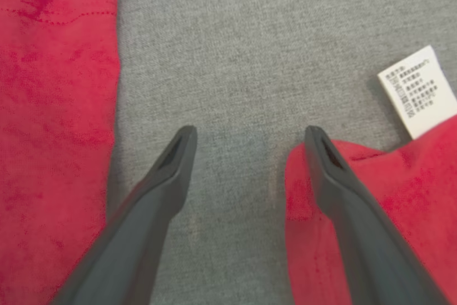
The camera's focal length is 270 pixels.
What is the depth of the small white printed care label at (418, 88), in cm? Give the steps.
True size ≈ 3.1 cm
Edge pixels: (402, 59), (438, 123)
Size in pixels = √((438 − 402)² + (123 − 59)²) = 73 px
Distance = focal length × true size ÷ size in pixels = 270 × 3.1 ÷ 73 = 11.5 cm
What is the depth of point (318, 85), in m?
0.124
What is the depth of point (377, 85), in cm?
12.3
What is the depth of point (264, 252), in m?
0.117
